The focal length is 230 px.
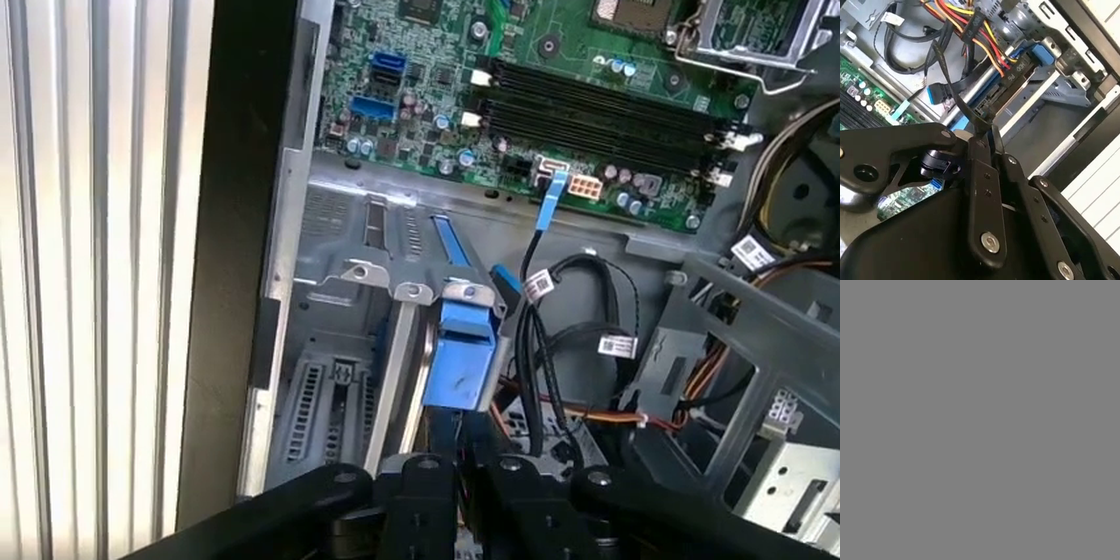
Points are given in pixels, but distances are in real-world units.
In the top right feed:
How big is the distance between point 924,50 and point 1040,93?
0.624 feet

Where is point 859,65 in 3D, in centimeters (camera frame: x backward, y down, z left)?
(-29.4, -9.8, 15.8)

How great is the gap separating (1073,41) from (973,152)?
0.113 meters

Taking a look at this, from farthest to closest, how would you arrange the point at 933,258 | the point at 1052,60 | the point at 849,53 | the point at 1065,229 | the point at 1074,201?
the point at 1074,201
the point at 849,53
the point at 1052,60
the point at 1065,229
the point at 933,258

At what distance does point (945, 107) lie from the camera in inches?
12.42

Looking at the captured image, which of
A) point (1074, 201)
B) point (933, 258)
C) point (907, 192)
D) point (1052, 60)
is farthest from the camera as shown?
point (1074, 201)

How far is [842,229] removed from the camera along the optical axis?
0.199 ft

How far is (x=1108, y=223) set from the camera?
1.357 feet

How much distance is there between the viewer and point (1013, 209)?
0.092 m

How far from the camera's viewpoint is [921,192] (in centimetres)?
33.9

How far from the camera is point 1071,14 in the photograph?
15.5 cm

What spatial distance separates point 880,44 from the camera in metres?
0.294

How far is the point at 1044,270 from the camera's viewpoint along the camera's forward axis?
0.064m

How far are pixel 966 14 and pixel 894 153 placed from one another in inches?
4.97

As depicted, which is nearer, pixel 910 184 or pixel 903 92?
pixel 910 184

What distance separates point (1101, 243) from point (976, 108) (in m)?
0.121

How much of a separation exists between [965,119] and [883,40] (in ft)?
0.651

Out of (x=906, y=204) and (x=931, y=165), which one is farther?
(x=906, y=204)

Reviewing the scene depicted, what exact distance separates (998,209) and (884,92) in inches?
10.70

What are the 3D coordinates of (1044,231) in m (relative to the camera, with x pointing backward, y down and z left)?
(-0.076, 0.030, -0.021)

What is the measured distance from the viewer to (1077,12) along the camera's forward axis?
0.508 ft

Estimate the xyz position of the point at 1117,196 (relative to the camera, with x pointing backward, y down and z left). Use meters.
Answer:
(-0.404, 0.098, -0.240)

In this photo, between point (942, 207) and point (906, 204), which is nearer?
point (942, 207)
